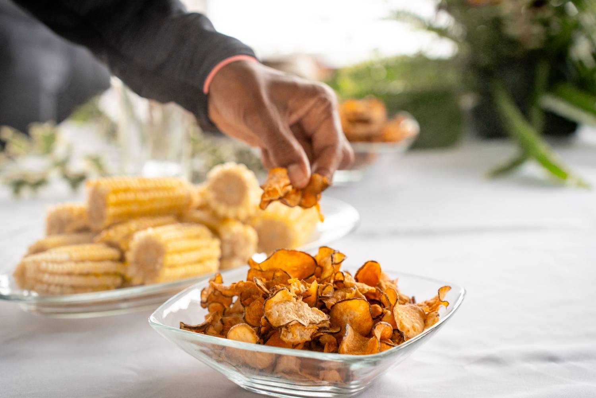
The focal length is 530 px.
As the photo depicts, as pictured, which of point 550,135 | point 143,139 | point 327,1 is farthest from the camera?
point 327,1

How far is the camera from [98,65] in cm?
269

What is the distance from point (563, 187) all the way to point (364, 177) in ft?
1.61

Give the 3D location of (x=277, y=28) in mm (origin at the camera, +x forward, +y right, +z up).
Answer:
(3961, -155, 1267)

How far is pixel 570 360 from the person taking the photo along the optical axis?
0.55m

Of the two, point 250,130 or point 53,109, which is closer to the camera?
point 250,130

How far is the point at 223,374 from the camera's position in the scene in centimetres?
48

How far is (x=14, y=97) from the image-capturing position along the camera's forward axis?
2.21 metres

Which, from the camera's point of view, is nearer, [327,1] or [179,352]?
[179,352]

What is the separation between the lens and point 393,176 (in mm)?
1503

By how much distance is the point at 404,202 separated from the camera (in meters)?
1.24

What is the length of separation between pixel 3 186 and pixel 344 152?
3.06 feet

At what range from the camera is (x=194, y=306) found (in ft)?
1.77

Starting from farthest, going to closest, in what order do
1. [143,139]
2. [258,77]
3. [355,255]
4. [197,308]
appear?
[143,139] → [355,255] → [258,77] → [197,308]

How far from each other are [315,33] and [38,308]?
343 cm

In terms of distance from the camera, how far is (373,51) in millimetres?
2033

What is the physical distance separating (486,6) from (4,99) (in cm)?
191

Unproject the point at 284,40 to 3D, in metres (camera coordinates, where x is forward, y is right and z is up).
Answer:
(3.93, -0.10, 1.16)

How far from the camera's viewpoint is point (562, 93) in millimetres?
1657

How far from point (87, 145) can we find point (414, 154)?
1087mm

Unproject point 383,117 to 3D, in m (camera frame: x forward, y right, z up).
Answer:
(1.60, 0.26, 0.24)

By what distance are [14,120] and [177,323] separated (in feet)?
6.67

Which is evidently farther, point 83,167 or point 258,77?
point 83,167
